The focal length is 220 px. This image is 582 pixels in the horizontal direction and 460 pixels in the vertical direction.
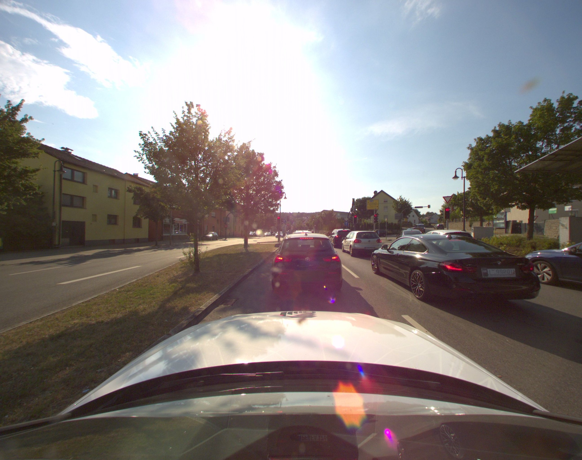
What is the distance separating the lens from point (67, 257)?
535 inches

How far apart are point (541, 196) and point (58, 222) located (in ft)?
109

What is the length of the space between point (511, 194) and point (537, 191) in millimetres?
1125

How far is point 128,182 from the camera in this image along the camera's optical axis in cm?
2468

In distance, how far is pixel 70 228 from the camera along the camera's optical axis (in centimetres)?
1870

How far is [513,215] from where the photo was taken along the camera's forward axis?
41784mm

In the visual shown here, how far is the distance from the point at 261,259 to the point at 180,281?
466cm

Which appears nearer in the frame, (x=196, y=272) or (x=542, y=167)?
(x=196, y=272)

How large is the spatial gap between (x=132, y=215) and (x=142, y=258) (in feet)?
54.5

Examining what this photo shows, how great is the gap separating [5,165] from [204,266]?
1330 centimetres

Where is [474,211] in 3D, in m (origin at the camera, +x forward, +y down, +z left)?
(23.87, -1.90, -19.66)

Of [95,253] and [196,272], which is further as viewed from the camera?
[95,253]

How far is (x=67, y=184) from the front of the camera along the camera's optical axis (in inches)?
712

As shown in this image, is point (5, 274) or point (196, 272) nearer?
point (196, 272)

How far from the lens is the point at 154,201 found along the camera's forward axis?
21036 mm

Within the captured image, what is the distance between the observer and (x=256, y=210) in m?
15.8

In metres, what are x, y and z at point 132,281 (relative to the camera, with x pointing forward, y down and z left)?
(6.12, 1.46, 4.57)

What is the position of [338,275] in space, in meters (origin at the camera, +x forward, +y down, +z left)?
(4.98, 1.06, -0.98)

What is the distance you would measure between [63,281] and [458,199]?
106 ft

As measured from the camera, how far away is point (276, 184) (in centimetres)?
1829

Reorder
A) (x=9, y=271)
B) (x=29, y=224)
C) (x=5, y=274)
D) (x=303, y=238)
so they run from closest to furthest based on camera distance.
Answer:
1. (x=303, y=238)
2. (x=5, y=274)
3. (x=9, y=271)
4. (x=29, y=224)

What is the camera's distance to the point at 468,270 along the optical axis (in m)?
3.90

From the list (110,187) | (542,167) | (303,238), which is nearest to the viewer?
(303,238)
